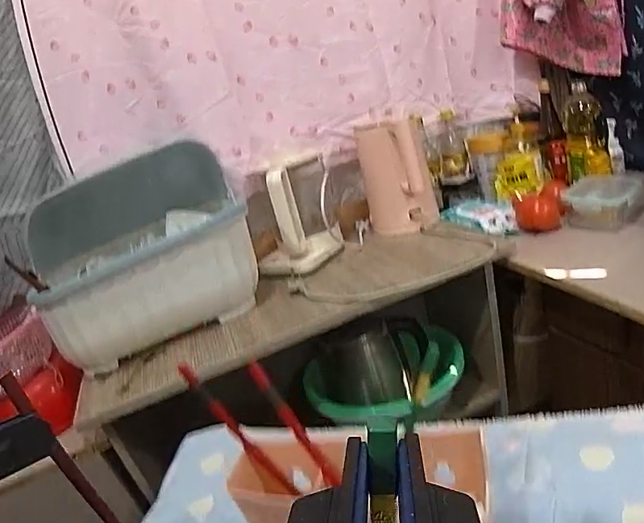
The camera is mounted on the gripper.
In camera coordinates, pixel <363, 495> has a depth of 9 cm.
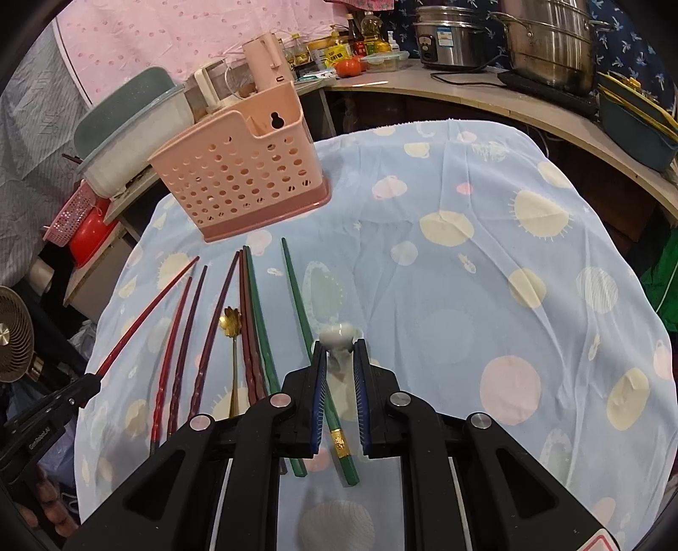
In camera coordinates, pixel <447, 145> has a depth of 29 cm.
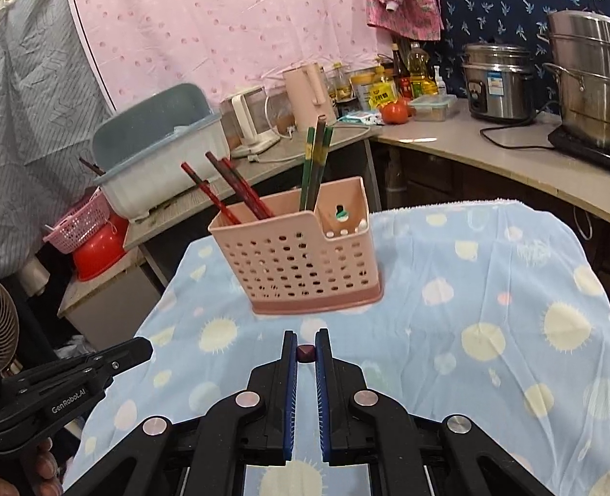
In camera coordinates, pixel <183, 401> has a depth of 32 cm.
